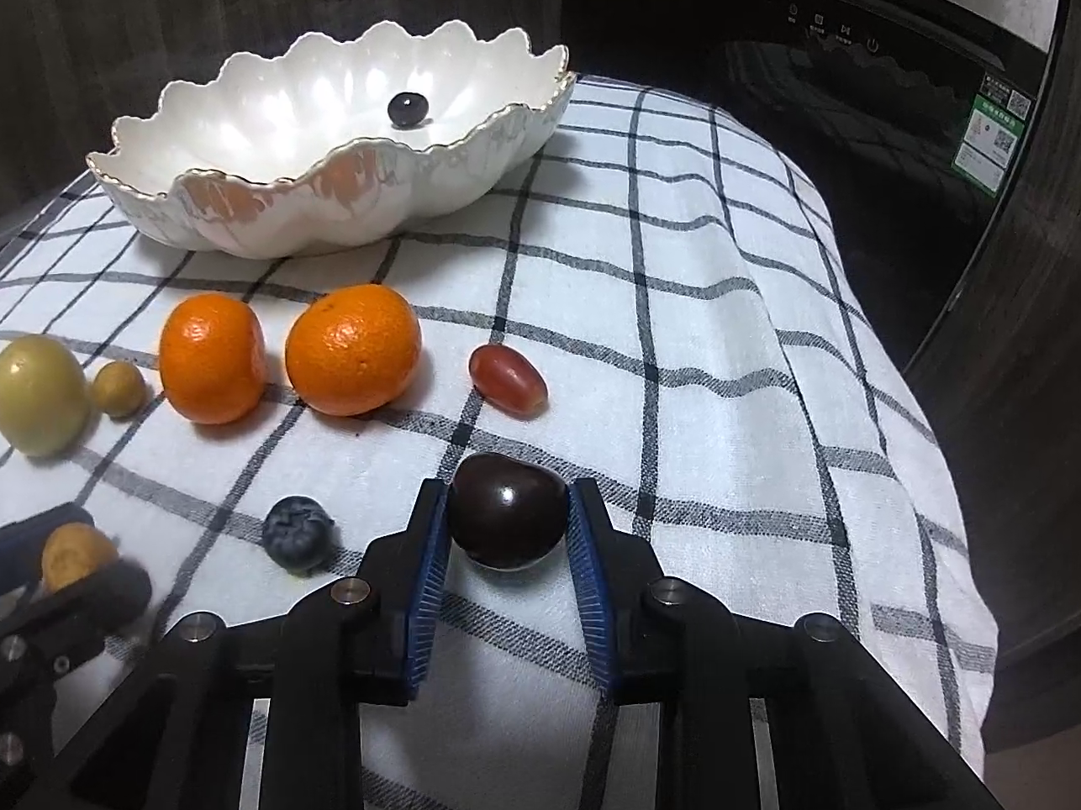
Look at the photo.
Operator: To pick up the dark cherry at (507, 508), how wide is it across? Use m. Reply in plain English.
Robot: Side to side, the width of the dark cherry at (507, 508) is about 0.027 metres.
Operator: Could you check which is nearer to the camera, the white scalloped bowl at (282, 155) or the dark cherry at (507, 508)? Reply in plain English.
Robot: In the comparison between the white scalloped bowl at (282, 155) and the dark cherry at (507, 508), the closer to the camera is the dark cherry.
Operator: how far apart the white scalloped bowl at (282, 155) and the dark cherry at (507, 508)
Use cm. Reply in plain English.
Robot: Taking depth into account, the white scalloped bowl at (282, 155) and the dark cherry at (507, 508) are 31.0 centimetres apart.
